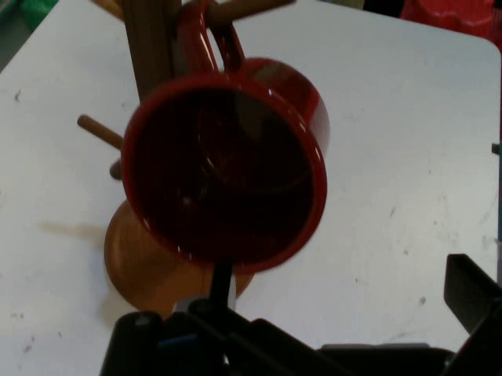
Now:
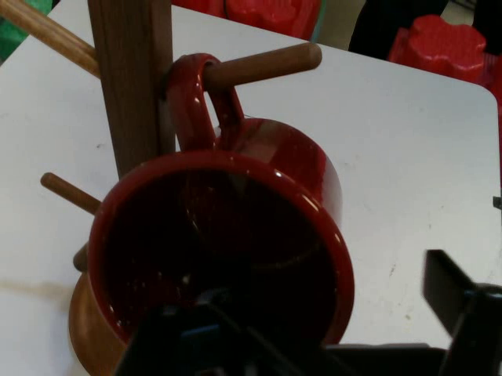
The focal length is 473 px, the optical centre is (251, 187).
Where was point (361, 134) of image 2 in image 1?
[367, 88]
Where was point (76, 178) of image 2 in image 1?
hidden
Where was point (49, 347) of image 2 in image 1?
[88, 277]
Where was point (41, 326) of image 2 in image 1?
[79, 260]
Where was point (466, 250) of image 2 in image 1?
[463, 192]
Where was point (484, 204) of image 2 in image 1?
[483, 150]
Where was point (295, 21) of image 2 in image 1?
out of view
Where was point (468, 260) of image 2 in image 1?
[465, 201]
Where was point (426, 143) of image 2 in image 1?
[429, 95]
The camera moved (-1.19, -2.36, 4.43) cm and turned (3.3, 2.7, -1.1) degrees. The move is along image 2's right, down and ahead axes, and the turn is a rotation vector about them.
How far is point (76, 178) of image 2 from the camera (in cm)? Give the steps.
Same point in image 1: hidden, so can't triangulate
Depth by eye ≈ 48.7 cm
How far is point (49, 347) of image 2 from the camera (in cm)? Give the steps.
Same point in image 1: (88, 277)
Lens distortion: small
Corrected for the turn = (88, 277) rotated by (-3.3, -2.7, 1.1) degrees = (58, 304)
Disparity in y = 304 - 347 = -43 px
Pixels from centre = 304 - 187 = 117 px
Depth = (focal length × move down - pixels from centre × move ahead) / disparity = (473 × (-2.36) - 117 × 4.43) / (-43) = (-1116.28 - 518.31) / (-43) = -1634.59 / (-43) = 38.0 cm
